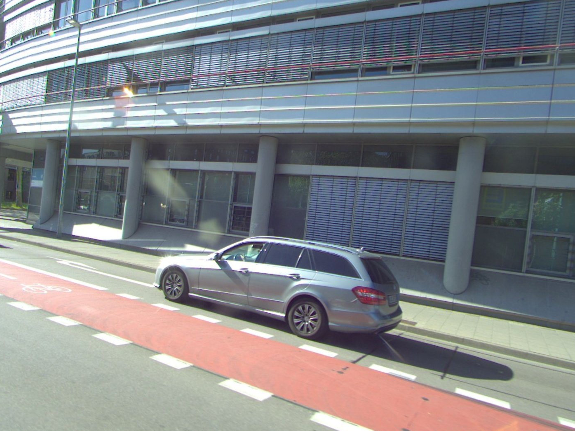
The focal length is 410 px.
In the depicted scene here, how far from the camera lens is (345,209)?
41.8ft

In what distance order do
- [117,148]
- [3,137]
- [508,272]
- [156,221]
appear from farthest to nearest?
[3,137]
[117,148]
[156,221]
[508,272]

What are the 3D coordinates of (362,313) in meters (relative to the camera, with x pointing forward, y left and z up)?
(6.05, -1.10, -1.40)

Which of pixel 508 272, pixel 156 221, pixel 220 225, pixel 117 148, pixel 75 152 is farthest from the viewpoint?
pixel 75 152

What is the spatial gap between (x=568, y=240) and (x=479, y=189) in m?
2.54

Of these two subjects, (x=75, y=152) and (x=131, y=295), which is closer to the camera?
(x=131, y=295)

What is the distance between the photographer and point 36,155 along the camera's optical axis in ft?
75.9

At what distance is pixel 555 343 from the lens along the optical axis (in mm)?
8266

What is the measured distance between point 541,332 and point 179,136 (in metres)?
12.1

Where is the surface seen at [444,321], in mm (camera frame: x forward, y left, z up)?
(9062, -3396, -2239)

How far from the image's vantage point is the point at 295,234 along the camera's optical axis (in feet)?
44.2

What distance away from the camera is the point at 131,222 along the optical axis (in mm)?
15750

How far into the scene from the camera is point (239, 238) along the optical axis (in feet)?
46.2

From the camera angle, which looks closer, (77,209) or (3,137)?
(77,209)

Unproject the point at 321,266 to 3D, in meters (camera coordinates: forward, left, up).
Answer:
(6.57, -0.53, -0.80)

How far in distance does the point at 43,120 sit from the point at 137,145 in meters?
6.02

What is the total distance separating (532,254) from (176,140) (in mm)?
12083

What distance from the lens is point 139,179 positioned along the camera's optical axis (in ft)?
52.1

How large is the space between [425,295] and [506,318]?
1.85 metres

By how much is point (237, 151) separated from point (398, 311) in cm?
964

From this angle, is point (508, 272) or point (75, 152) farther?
point (75, 152)

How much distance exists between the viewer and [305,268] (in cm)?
666

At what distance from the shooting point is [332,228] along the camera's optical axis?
12.9m
